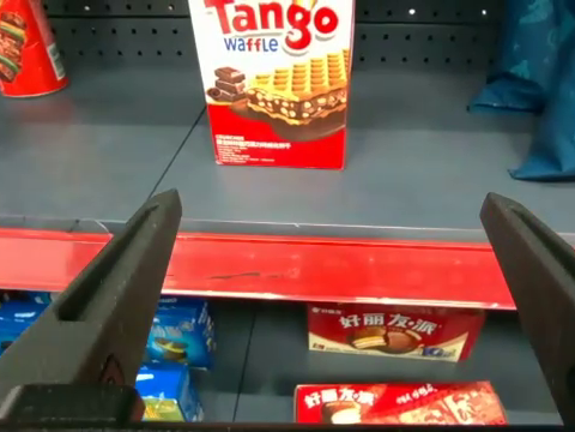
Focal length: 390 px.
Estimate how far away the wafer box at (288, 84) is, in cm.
27.7
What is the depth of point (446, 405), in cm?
47.4
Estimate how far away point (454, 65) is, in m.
0.490
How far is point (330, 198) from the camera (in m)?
0.276
